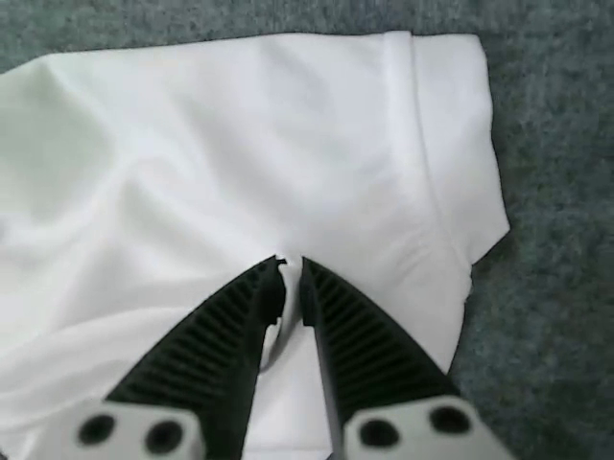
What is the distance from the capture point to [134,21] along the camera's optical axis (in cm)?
17.1

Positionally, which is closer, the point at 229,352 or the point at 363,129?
the point at 229,352

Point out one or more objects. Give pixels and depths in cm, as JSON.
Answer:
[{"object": "grey felt-like table cover", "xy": [557, 145], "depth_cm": 17.1}, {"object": "crumpled white shirt", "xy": [240, 145], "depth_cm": 15.4}]

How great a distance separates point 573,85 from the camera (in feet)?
0.552

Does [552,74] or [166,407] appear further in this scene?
[552,74]

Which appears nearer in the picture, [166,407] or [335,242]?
[166,407]

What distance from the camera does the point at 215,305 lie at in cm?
11.2

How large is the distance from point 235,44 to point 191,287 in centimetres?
8.9

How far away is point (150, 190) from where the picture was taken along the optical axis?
15.6 cm

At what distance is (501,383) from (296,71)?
150 mm

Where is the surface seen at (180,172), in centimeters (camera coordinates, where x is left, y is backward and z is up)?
(4.2, -15.5, 1.8)

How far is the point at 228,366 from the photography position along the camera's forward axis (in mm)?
92

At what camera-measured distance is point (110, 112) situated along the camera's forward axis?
0.157 metres

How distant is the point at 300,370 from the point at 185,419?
8.3 centimetres

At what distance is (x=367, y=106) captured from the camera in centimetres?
15.3

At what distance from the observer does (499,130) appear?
171mm

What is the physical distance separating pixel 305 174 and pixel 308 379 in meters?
0.072

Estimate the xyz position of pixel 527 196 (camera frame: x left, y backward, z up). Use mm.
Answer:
(-90, -173, 10)
